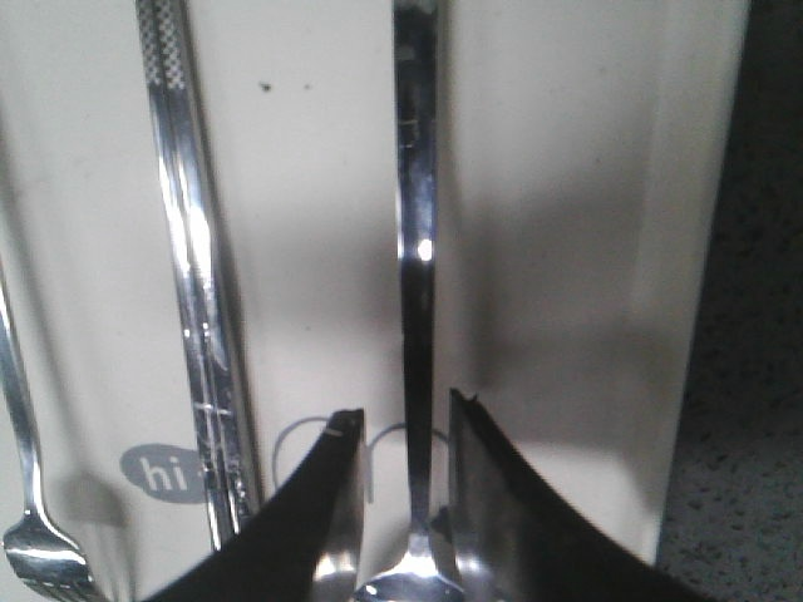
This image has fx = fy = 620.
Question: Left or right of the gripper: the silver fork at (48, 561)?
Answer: left

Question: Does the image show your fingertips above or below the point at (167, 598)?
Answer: above

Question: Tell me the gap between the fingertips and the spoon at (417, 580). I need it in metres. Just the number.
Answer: 0.053

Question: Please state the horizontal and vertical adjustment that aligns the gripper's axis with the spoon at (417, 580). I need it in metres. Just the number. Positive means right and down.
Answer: (0.002, 0.049)

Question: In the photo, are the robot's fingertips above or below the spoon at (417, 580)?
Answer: above

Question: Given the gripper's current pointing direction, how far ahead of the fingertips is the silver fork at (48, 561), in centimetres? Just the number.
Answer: 2.4

